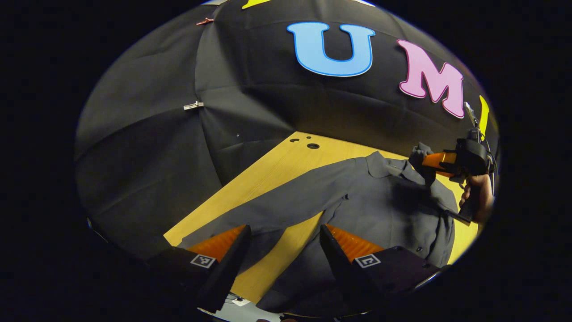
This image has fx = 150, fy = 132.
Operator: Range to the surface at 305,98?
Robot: 55.2 centimeters
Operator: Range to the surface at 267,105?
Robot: 65.7 centimeters
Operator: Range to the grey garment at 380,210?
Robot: 27.4 centimeters
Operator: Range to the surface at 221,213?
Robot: 28.7 centimeters
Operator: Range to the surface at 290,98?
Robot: 58.3 centimeters
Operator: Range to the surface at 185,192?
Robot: 59.7 centimeters
